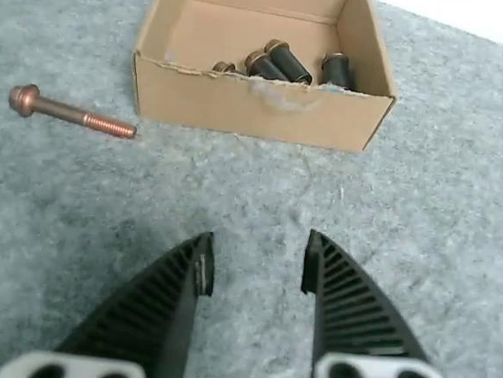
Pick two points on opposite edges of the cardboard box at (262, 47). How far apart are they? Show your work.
Real span ≈ 15.0 cm
Opposite edges: (142, 29), (389, 66)
Span in the image = √((389 − 142)² + (66 − 29)²) = 250 px
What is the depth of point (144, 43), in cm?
22.0
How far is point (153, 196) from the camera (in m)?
0.215
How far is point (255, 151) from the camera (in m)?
0.248
